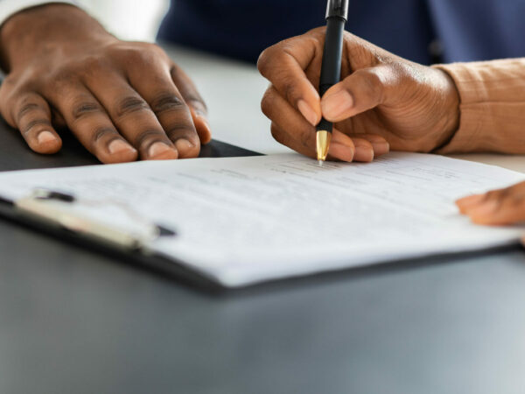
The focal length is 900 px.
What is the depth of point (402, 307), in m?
0.382
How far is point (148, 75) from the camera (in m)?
0.604
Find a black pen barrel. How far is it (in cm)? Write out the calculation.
Location: (332, 60)
Edge pixels: (323, 130), (337, 16)
Size in pixels = sqrt((337 - 323)^2 + (130 - 16)^2) = 115 px
Physical size: about 7.3 cm
Depth = focal length * physical size / size in pixels = 900 * 7.3 / 115 = 57.1 cm
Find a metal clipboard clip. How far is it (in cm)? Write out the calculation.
Location: (93, 219)
Edge pixels: (14, 201), (173, 235)
Size in pixels = sqrt((173 - 14)^2 + (235 - 201)^2) = 163 px
Physical size: about 7.4 cm
Depth = focal length * physical size / size in pixels = 900 * 7.4 / 163 = 40.9 cm
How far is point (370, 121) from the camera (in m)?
0.626
